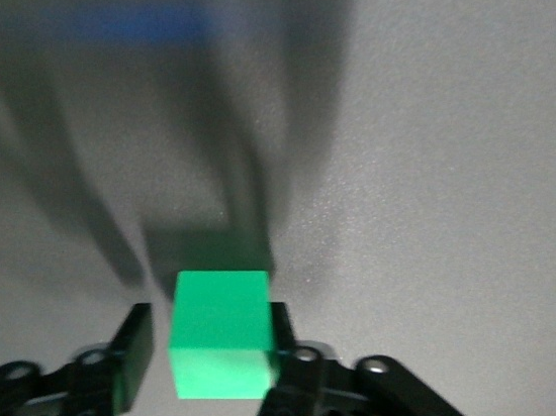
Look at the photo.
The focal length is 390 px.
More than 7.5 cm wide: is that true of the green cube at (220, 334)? no
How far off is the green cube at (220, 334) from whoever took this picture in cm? approximately 13.6 cm
